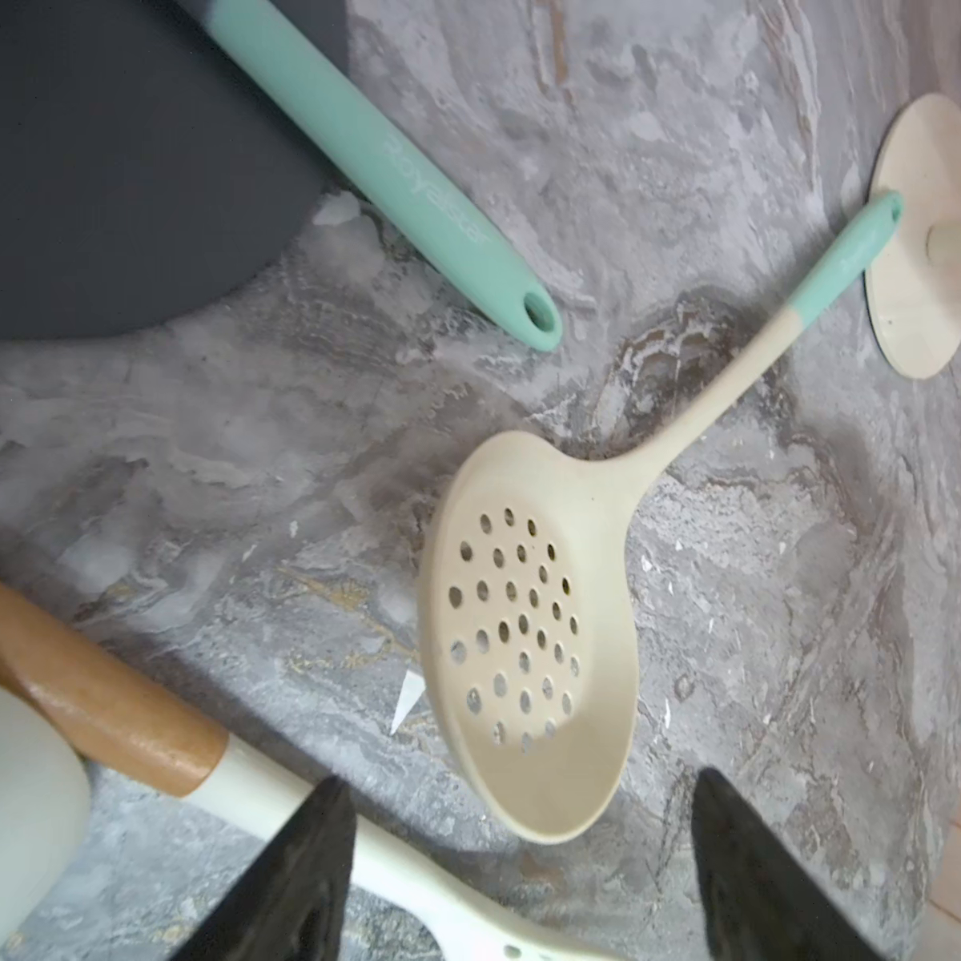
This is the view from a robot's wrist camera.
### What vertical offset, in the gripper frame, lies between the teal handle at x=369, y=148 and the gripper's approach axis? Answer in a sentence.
Aligning the fingers with the teal handle at x=369, y=148, as seen in the wrist camera, takes a vertical move of 3.9 inches up.

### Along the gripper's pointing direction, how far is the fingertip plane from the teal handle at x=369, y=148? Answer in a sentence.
The axial distance from the jaws to the teal handle at x=369, y=148 is 3.3 inches.

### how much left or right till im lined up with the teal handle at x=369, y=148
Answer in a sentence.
The lateral move that lines the hand up with the teal handle at x=369, y=148 is 1.4 inches left.

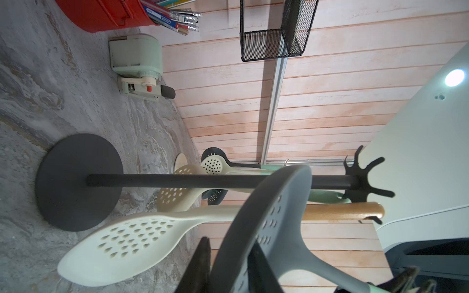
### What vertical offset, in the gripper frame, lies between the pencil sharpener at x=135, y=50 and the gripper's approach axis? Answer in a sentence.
Aligning the fingers with the pencil sharpener, as seen in the wrist camera, takes a vertical move of 4.1 inches up.

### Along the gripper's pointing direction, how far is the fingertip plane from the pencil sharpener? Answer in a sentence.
The axial distance from the jaws to the pencil sharpener is 10.9 inches.

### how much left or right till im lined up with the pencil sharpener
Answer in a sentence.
The lateral move that lines the hand up with the pencil sharpener is 6.6 inches left.

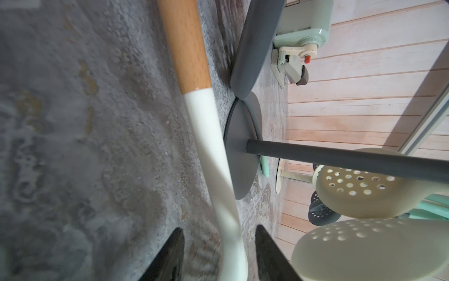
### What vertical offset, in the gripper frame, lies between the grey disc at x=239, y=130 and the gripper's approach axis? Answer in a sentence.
Aligning the fingers with the grey disc at x=239, y=130, as seen in the wrist camera, takes a vertical move of 0.7 inches up.

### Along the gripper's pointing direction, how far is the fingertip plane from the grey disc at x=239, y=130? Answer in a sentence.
The axial distance from the jaws to the grey disc at x=239, y=130 is 4.3 inches.

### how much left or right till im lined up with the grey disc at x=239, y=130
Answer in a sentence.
The lateral move that lines the hand up with the grey disc at x=239, y=130 is 0.9 inches right.

